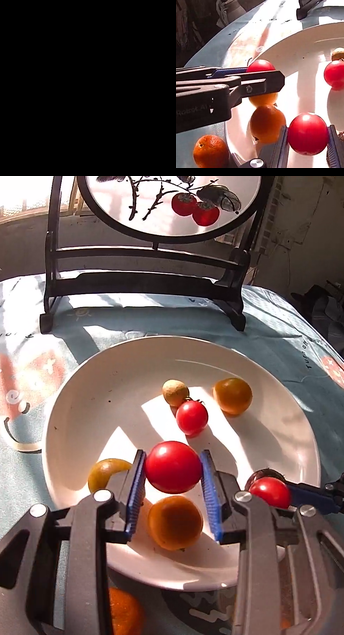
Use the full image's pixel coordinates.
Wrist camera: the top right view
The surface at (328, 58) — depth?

9.1 in

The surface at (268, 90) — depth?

5.7 in

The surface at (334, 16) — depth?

12.5 in

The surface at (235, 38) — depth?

16.2 in

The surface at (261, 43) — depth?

13.9 in

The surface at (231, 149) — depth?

6.3 in

